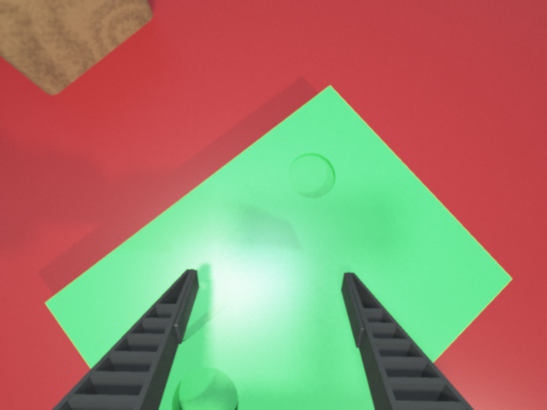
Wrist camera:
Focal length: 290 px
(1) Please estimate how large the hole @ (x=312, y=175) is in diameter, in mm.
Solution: 28
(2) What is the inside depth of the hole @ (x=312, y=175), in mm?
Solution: 4
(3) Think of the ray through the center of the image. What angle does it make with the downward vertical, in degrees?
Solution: 12
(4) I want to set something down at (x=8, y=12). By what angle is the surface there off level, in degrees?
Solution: 90
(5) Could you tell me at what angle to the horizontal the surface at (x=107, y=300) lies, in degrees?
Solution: 0
